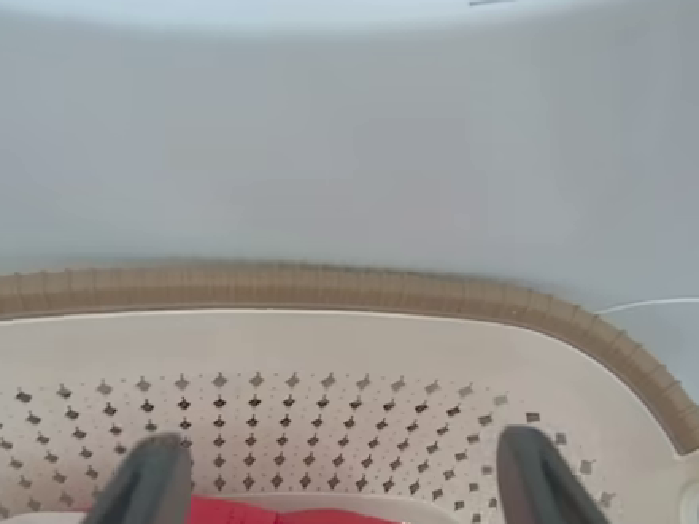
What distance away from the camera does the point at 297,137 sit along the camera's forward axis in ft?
0.604

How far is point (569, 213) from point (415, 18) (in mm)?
77

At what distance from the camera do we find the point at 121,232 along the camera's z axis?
211 mm

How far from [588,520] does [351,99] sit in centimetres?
11.6

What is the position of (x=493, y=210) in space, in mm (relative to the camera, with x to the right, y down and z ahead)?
(39, -13, 208)

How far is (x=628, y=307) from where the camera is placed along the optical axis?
25.5 centimetres

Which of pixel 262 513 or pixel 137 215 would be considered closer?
pixel 137 215

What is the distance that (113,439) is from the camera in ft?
0.860

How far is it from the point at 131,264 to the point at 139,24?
0.083 metres

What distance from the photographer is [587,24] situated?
0.159 m

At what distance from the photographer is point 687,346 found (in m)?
0.282

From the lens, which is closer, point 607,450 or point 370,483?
point 607,450

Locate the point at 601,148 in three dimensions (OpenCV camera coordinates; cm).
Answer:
(6.1, -2.7, 18.9)

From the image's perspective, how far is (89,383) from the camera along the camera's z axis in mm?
237

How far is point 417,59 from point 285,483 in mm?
194

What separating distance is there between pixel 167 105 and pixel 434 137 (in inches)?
2.36

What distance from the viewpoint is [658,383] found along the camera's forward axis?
8.85 inches

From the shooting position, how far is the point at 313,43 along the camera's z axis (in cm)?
16.2

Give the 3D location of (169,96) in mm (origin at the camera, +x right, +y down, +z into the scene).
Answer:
(-38, -35, 173)
